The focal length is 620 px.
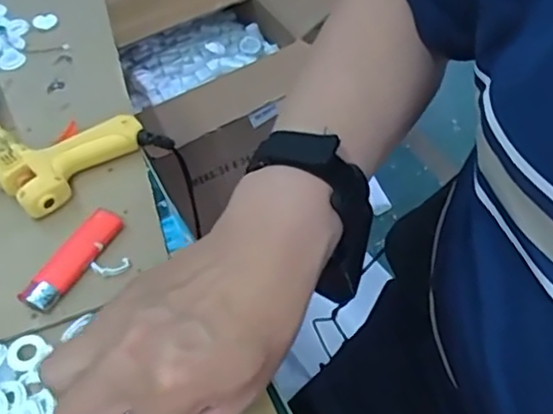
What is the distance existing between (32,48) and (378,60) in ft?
1.196

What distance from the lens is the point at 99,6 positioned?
65.6 centimetres

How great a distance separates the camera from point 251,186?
0.362 meters

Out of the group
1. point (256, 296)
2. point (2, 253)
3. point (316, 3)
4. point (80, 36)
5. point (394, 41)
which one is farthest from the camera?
point (316, 3)

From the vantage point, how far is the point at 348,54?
39.2cm

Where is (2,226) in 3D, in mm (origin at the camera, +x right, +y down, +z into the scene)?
(-203, 14, 485)

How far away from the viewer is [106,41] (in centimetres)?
61.3

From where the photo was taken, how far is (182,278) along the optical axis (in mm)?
322

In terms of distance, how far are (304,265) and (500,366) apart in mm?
117

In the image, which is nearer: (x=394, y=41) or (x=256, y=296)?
(x=256, y=296)

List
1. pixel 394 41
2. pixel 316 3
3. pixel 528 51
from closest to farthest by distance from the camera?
pixel 528 51 < pixel 394 41 < pixel 316 3

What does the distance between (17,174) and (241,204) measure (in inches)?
8.31

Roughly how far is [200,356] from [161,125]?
666 millimetres

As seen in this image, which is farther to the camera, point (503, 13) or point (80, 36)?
point (80, 36)

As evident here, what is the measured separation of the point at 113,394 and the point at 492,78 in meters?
0.250

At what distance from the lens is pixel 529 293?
0.296 m

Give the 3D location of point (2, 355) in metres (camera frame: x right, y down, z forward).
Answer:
(-0.168, 0.092, 0.401)

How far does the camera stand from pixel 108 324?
1.038ft

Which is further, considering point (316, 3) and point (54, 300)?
point (316, 3)

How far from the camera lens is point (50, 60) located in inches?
23.25

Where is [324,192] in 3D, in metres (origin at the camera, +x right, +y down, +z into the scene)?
(0.027, -0.008, 0.346)

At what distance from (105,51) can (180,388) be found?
406 millimetres

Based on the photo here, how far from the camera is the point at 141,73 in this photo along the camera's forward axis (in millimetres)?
1197
